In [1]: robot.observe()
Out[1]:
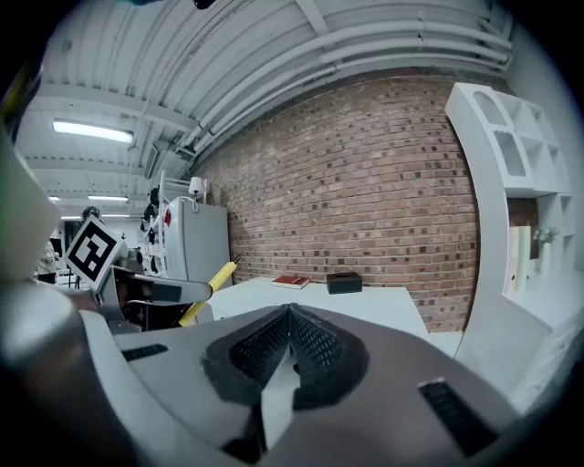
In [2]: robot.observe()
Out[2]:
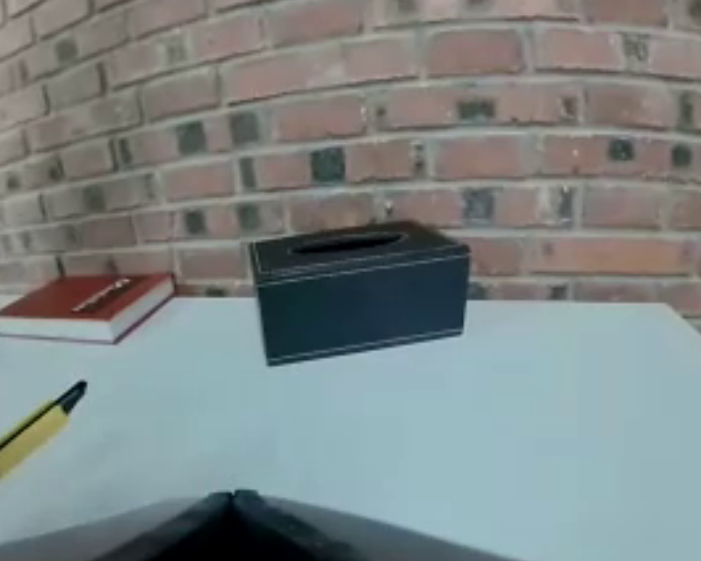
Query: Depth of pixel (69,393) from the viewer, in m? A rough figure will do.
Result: 0.19 m
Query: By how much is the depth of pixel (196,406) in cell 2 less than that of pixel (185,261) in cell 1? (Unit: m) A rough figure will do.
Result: 0.66 m
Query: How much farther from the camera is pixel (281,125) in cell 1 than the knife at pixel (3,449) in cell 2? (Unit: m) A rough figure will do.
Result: 0.98 m
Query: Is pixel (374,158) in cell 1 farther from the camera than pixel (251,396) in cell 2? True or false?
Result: True
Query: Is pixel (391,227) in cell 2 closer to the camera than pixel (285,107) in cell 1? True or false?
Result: True
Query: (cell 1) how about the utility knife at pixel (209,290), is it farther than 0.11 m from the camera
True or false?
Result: True
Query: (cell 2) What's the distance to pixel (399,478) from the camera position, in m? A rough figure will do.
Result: 0.25 m
